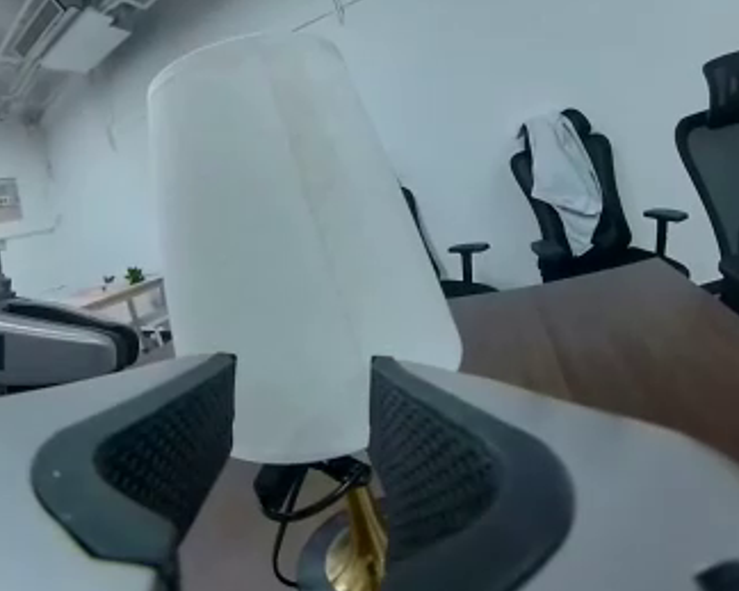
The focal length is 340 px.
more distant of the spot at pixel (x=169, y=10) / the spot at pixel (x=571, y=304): The spot at pixel (x=169, y=10)
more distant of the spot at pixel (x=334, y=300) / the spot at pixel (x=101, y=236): The spot at pixel (x=101, y=236)
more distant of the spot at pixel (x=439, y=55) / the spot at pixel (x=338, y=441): The spot at pixel (x=439, y=55)
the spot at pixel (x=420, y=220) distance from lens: 1.93 m
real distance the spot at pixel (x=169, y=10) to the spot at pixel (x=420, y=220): 2.70 m
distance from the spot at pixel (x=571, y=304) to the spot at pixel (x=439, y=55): 1.59 m
